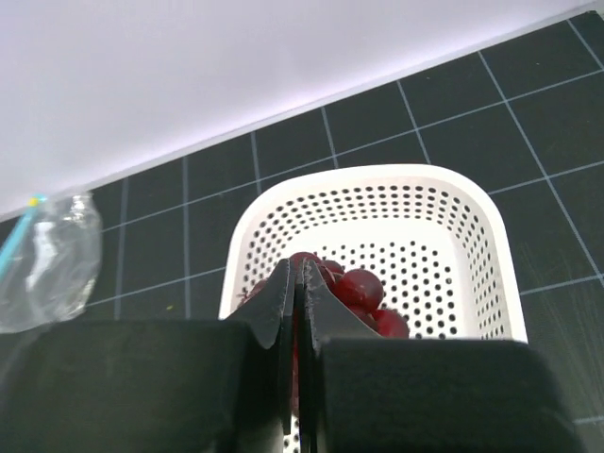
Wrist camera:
**Question:** The spot at pixel [515, 63] — depth? Give it in centimeters. Reply in plain English.
**Answer:** The spot at pixel [515, 63] sits about 44.0 cm away.

**Question:** Camera distance of the spot at pixel [343, 85]? Give it in centimeters. Reply in plain English.
**Answer:** 49.9 cm from the camera.

**Question:** is the camera less than 19 cm away from the spot at pixel [418, 103]
**Answer:** Nope.

**Question:** What is the distance between the camera and the spot at pixel [129, 239]? Give it in centimeters. Reply in plain English.
**Answer:** Looks like 51.2 cm.

